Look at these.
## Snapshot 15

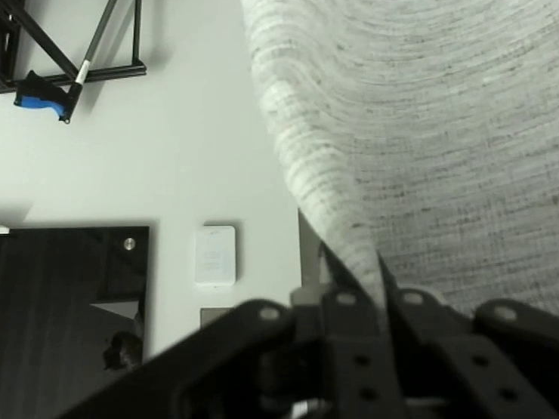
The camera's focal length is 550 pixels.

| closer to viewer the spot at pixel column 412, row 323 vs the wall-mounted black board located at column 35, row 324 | the spot at pixel column 412, row 323 |
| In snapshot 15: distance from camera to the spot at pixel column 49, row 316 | 1.12 m |
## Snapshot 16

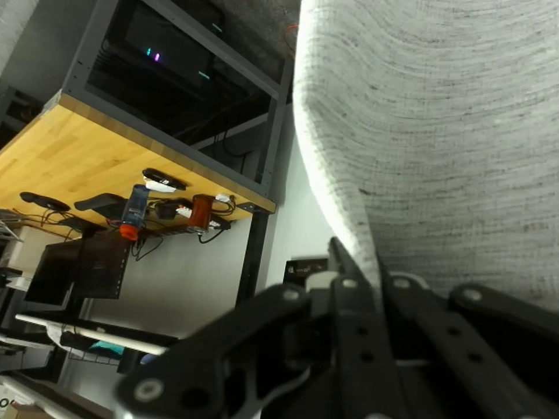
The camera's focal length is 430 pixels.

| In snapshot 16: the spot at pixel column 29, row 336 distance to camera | 3.46 m |
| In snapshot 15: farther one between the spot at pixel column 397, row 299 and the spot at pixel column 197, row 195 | the spot at pixel column 197, row 195 |
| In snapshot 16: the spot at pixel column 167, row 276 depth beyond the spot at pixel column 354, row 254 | 2.41 m |
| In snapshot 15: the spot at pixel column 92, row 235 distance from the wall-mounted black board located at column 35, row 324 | 0.21 m |
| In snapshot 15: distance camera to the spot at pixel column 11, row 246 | 1.17 m |
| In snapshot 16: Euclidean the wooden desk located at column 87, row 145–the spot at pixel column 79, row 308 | 2.11 m |
